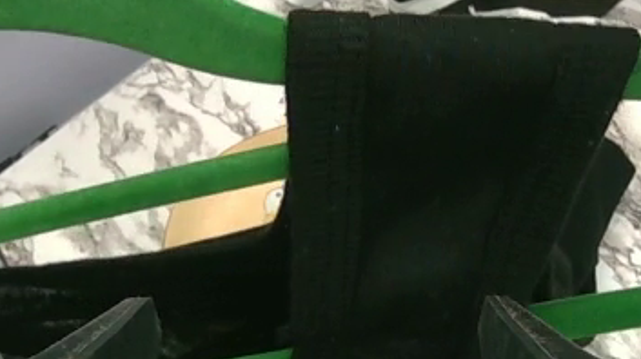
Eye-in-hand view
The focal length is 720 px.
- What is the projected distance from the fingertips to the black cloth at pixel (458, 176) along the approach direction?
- 0.019 m
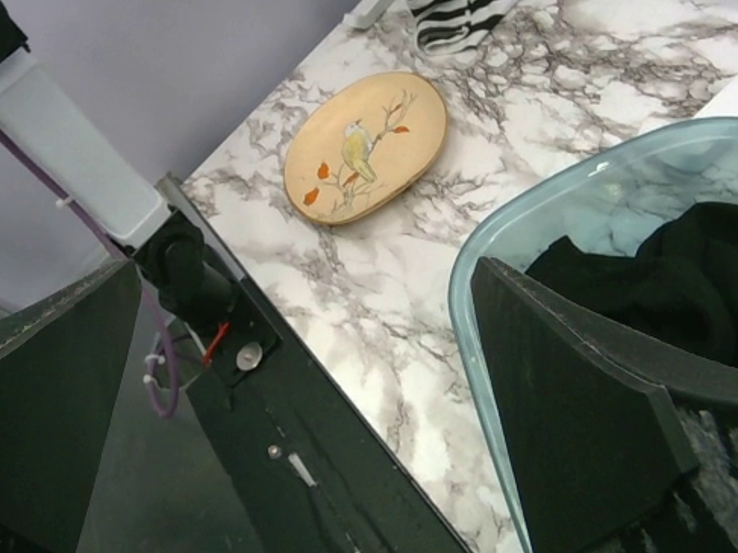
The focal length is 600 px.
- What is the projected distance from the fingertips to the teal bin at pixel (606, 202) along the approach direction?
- 0.179 m
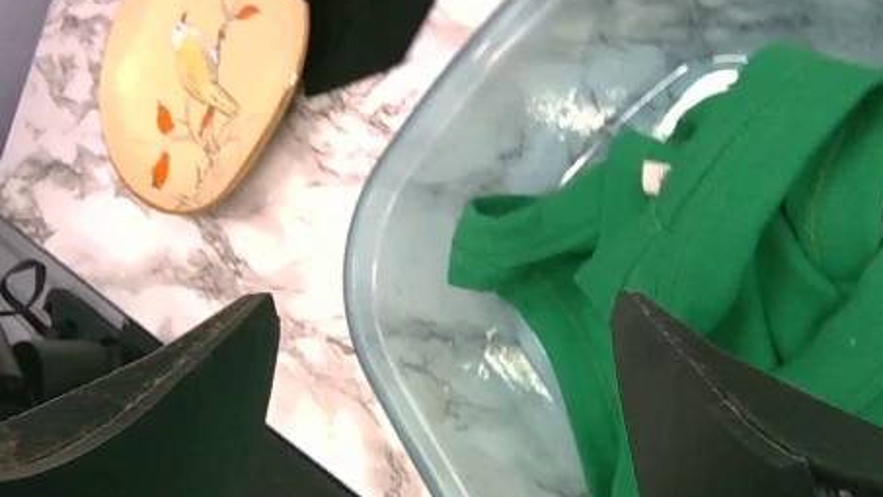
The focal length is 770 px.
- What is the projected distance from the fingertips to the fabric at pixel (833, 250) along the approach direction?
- 0.052 m
